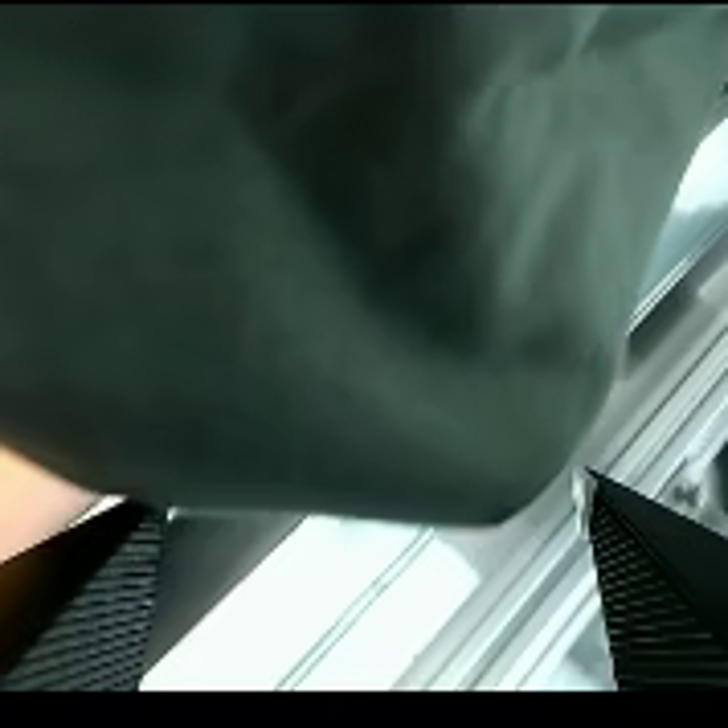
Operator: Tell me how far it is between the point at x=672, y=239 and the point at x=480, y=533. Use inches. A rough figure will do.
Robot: 5
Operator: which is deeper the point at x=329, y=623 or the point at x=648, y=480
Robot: point at x=648, y=480
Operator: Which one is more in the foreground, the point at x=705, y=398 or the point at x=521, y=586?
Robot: point at x=521, y=586
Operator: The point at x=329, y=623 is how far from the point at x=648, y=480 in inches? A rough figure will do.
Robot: 6
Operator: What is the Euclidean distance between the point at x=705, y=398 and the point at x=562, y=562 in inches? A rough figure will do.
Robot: 4
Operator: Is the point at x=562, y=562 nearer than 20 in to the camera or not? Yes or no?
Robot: yes
